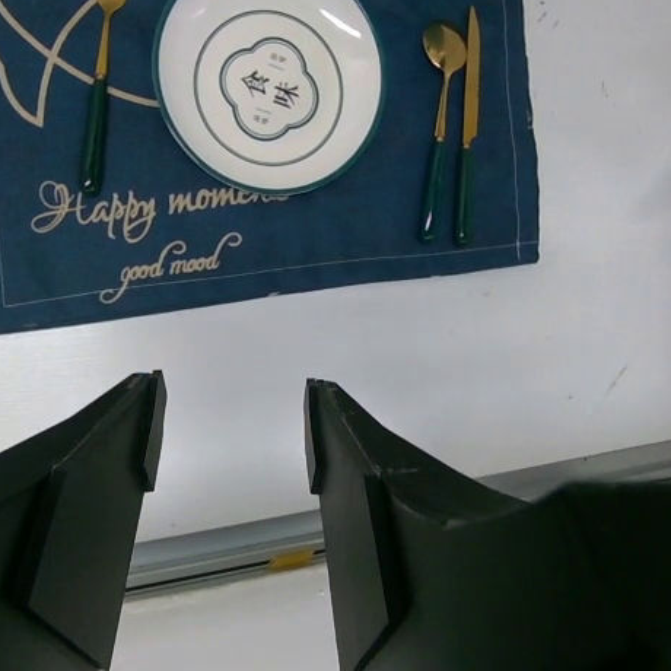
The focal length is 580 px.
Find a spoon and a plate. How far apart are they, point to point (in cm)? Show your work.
Spoon: pixel (444, 44), depth: about 46.7 cm
Plate: pixel (269, 76), depth: about 43.9 cm
Difference in the image plane: about 15.0 cm
Depth difference = 46.7 - 43.9 = 2.8 cm
Total distance = sqrt(difference in the image plane^2 + depth difference^2) = sqrt(15.0^2 + 2.8^2) = 15.3 cm
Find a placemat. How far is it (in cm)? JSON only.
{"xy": [168, 239], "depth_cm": 43.6}
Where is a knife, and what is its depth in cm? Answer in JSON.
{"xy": [473, 76], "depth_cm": 47.6}
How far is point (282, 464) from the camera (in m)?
0.476
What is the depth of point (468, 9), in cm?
47.1
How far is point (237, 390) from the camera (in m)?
0.462
